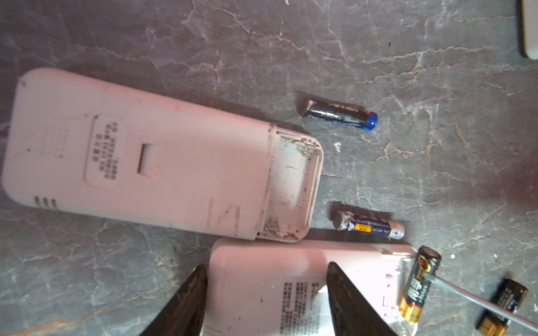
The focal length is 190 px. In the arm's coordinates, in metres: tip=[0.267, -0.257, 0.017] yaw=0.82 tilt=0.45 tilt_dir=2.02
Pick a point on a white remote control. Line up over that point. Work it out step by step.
White remote control: pixel (262, 276)
Where the gripper would land: (265, 276)
Offset right in the image ≈ -0.003 m
Offset up in the image ≈ 0.003 m
Image right, in the arm's axes = (cos(yaw), sin(yaw)) = (cos(0.82), sin(0.82)) = (0.682, 0.731)
Image up, in the arm's axes = (-sin(yaw), cos(yaw)) = (-0.731, 0.682)
Move = offset right × image right + offset up × image up = -0.003 × (0.682, 0.731) + 0.003 × (-0.731, 0.682) = (-0.004, 0.000) m
Target = tip + move = (0.267, -0.257) + (-0.004, 0.000) = (0.263, -0.257) m
Distance to move = √((-0.004)² + 0.000²) = 0.004 m
Lined up before moving (within 0.02 m)? 0.004 < 0.02, so yes
